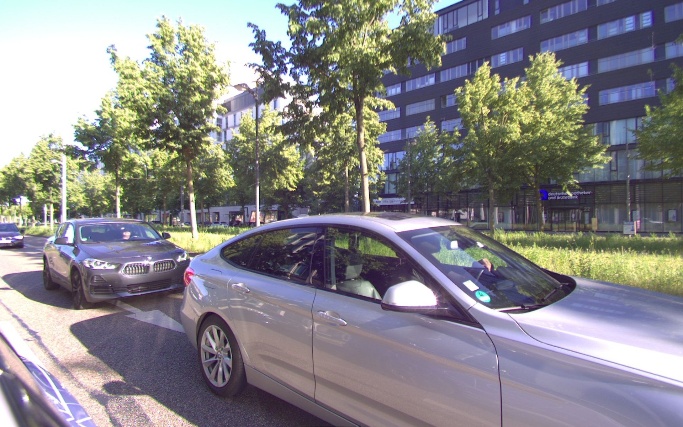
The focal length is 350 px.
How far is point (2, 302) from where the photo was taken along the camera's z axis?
6.66m

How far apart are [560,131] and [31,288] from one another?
2858 centimetres

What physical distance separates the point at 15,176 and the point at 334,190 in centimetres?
3777

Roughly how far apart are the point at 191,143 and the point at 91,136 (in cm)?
1076

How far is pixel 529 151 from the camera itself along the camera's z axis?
57.5ft

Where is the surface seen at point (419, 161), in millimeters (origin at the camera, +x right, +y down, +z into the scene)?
(7345, -4338, 31400)

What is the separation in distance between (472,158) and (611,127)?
27.6 metres

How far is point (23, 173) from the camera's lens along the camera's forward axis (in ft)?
136

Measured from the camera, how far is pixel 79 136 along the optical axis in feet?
74.4

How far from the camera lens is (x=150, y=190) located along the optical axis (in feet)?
148

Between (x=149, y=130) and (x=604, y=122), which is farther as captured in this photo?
(x=604, y=122)

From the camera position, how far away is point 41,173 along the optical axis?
34.2 meters

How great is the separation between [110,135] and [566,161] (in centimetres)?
2959

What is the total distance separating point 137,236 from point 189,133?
30.1ft

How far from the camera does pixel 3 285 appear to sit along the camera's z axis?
8.51m

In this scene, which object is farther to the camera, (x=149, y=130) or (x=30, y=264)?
(x=149, y=130)

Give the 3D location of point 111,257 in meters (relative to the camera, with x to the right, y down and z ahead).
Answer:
(-3.69, 0.71, 5.83)

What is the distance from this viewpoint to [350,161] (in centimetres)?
2502

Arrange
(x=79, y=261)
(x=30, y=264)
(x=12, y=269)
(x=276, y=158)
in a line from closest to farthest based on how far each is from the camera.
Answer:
(x=79, y=261)
(x=12, y=269)
(x=30, y=264)
(x=276, y=158)

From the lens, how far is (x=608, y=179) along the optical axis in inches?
1393

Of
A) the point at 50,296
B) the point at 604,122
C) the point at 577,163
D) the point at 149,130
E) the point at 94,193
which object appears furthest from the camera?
the point at 94,193

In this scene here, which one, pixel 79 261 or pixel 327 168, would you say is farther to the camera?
pixel 327 168

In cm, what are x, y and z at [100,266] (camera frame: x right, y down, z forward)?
(-389, 87, 588)
